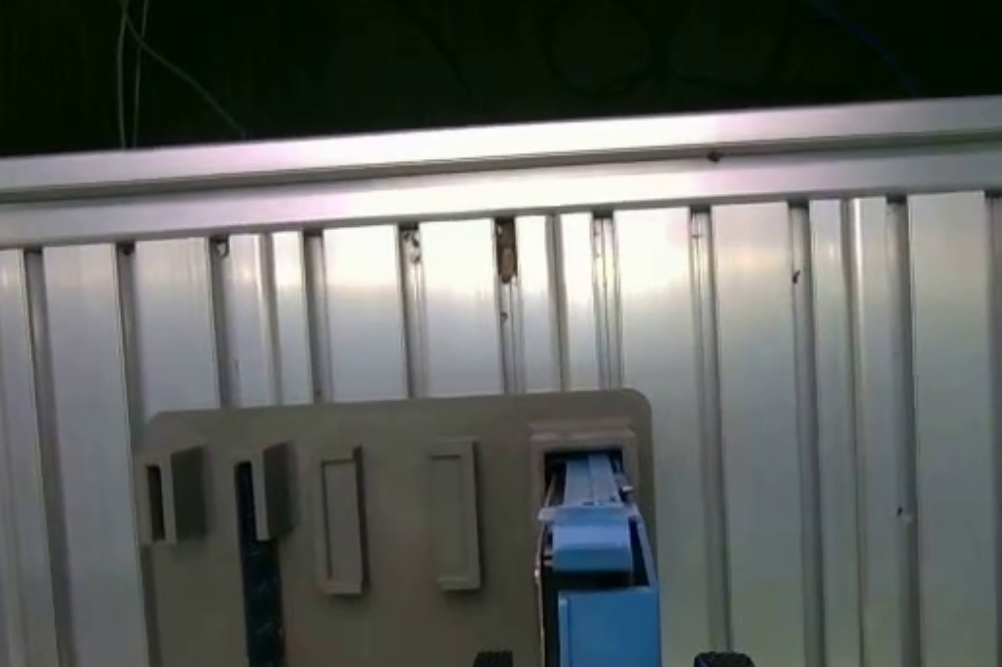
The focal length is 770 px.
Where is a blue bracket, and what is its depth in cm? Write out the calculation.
Pixel: (606, 586)
Edges: (553, 590), (656, 578)
Size in pixels = sqrt((656 - 553)^2 + (590 - 578)^2) = 104 px
Real size: about 2.2 cm
Depth = focal length * real size / size in pixels = 770 * 2.2 / 104 = 16.3 cm
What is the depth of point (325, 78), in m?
1.034
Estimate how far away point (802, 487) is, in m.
0.317
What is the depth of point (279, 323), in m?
0.319
